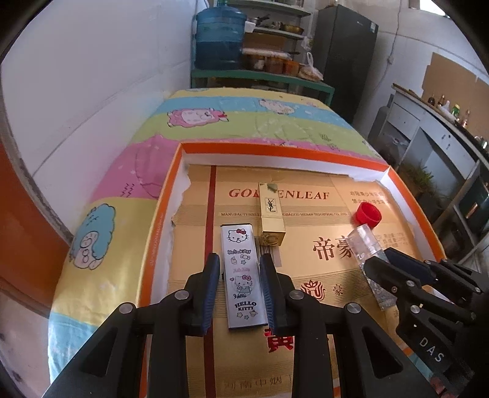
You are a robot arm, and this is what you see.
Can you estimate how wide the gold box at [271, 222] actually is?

18mm.

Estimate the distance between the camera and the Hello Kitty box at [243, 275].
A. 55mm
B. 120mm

B. 120mm

